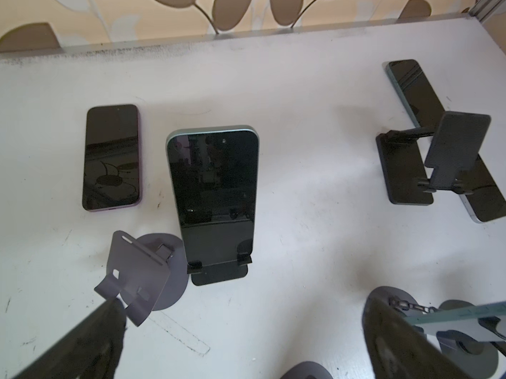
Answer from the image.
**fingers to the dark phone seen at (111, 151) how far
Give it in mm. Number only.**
311

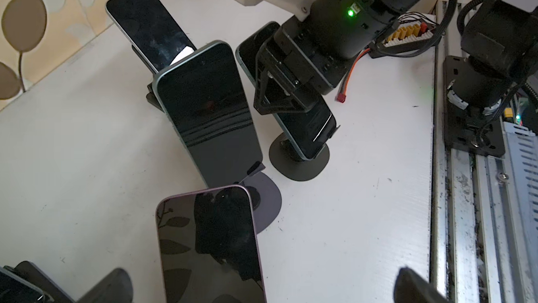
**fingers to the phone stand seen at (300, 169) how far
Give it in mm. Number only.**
270

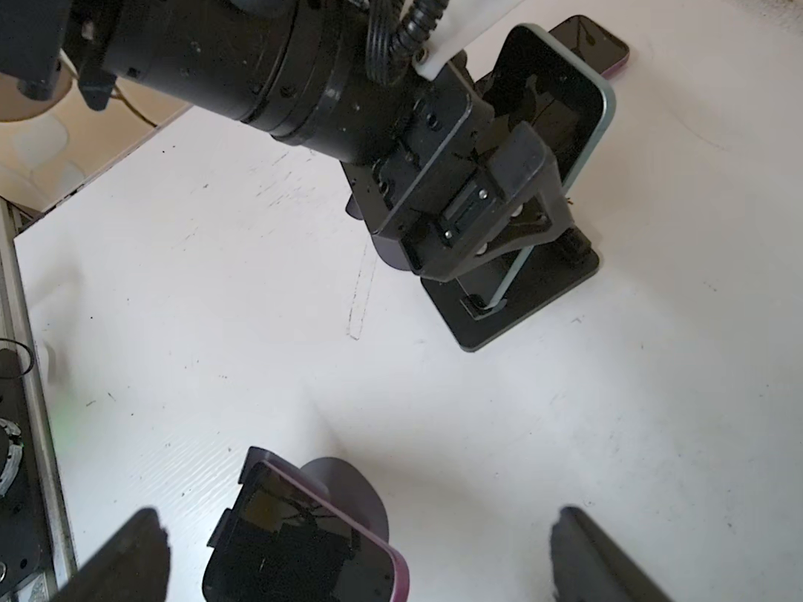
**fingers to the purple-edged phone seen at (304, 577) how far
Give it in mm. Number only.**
152

